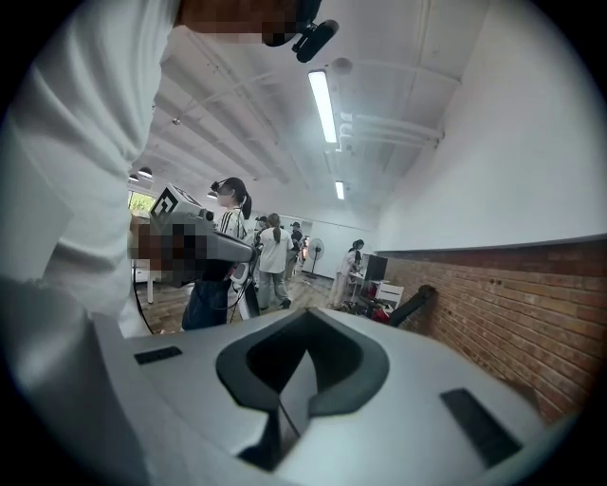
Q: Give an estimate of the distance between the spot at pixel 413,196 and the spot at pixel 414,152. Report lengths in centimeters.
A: 68.1
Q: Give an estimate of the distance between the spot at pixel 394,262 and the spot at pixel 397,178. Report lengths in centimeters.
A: 191.5
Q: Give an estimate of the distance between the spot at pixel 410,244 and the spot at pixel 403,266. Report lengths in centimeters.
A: 62.8
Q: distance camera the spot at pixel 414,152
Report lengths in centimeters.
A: 158.6
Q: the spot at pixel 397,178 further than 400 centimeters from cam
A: no
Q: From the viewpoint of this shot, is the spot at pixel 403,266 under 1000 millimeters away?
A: no
